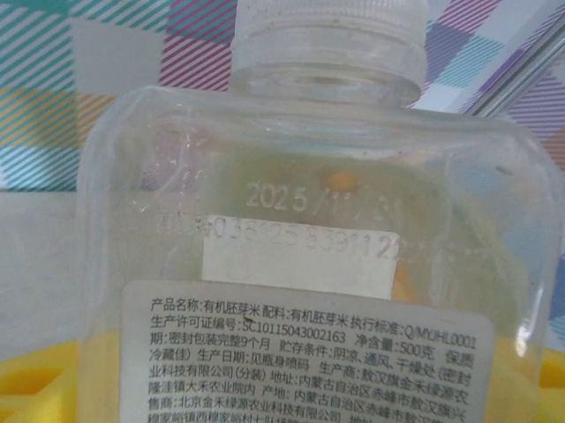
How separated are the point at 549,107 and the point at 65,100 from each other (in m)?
0.745

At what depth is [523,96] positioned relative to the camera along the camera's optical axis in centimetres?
62.9

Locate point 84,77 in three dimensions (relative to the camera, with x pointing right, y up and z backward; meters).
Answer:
(-0.210, 0.148, -0.373)

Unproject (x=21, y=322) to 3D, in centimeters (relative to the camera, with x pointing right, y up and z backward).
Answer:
(-28.5, -12.2, -38.3)

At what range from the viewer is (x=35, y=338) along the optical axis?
0.379 m

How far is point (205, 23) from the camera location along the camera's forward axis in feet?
1.208

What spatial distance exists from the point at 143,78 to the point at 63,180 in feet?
0.660

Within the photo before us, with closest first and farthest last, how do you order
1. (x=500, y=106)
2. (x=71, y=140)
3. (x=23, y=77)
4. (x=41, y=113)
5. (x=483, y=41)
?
(x=23, y=77)
(x=41, y=113)
(x=71, y=140)
(x=483, y=41)
(x=500, y=106)

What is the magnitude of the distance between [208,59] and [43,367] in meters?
0.399

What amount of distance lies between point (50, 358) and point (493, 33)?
0.673m

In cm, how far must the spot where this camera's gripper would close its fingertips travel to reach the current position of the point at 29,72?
40.4

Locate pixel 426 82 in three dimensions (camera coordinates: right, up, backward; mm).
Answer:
(249, 218, -575)

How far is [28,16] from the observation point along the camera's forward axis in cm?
31.1

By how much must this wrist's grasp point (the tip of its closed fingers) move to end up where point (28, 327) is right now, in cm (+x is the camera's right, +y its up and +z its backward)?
(-27.8, -9.3, -28.9)

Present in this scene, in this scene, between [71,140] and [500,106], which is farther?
[500,106]

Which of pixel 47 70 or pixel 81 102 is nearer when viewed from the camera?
pixel 47 70

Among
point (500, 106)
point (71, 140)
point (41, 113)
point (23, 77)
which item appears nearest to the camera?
point (23, 77)

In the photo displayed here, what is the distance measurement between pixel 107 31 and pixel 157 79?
0.073m

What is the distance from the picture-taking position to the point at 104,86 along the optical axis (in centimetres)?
39.0

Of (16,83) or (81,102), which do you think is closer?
(16,83)

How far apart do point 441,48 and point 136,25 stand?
0.432 metres

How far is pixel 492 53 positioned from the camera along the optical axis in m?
0.569

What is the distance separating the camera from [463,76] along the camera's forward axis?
592 mm

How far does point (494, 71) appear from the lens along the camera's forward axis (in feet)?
2.011

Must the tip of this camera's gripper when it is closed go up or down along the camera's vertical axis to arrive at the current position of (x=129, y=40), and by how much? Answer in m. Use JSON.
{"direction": "up", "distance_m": 0.215}

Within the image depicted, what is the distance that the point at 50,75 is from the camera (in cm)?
36.0

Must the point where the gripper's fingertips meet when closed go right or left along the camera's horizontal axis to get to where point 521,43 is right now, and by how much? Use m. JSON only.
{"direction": "right", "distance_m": 0.406}
